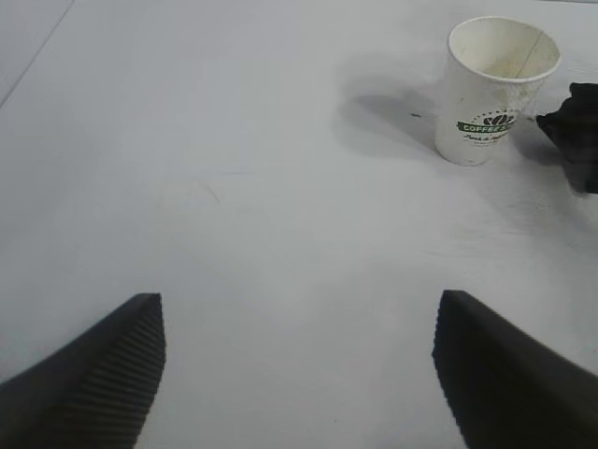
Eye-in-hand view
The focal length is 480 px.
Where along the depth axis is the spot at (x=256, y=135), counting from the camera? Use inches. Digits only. 19.2
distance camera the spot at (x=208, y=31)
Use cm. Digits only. 59.0
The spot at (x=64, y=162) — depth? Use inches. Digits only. 18.4
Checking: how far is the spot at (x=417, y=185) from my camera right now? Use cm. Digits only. 44.6
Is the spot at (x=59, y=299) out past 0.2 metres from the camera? Yes
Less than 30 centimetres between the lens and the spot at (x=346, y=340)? No
